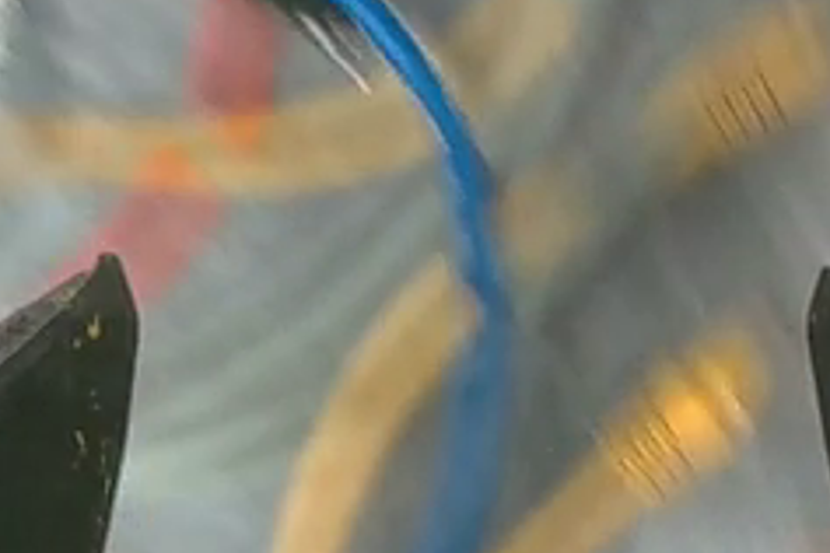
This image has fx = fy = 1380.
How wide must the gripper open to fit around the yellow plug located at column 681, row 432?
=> roughly 2.4 cm
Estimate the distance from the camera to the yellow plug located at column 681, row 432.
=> roughly 28.5 cm
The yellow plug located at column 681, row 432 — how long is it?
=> roughly 4.0 cm
